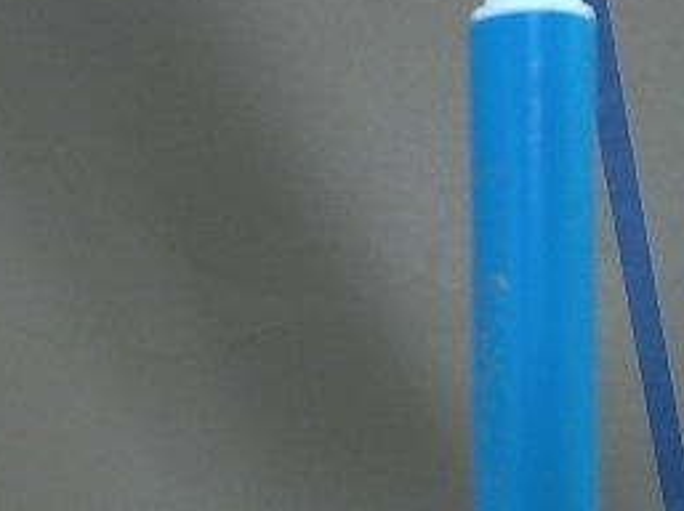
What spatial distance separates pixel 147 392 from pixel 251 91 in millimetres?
110

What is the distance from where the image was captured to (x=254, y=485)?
431mm

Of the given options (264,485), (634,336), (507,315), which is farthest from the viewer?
(264,485)

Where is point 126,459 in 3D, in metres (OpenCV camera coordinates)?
(-0.073, 0.070, 0.430)

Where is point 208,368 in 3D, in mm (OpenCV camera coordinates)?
(-44, 38, 417)

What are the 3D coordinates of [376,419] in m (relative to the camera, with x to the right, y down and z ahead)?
(0.012, 0.056, 0.420)

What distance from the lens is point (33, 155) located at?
0.394 metres

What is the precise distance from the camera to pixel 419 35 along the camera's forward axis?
375 millimetres

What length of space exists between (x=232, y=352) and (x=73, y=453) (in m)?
0.067

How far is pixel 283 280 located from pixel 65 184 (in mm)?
76

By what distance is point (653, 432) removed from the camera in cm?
41.7

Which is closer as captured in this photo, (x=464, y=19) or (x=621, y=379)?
(x=464, y=19)

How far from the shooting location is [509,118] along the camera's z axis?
0.143 metres

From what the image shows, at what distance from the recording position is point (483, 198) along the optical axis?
147 millimetres

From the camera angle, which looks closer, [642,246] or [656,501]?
[642,246]

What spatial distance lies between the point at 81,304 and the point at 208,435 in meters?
0.062

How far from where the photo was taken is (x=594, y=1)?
0.369 m

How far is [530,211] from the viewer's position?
14.2 cm

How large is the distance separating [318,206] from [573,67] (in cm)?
25.5

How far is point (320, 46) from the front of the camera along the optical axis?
0.378 meters

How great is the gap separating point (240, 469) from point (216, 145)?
11.5 cm

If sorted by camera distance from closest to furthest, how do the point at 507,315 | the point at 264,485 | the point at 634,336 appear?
the point at 507,315 → the point at 634,336 → the point at 264,485
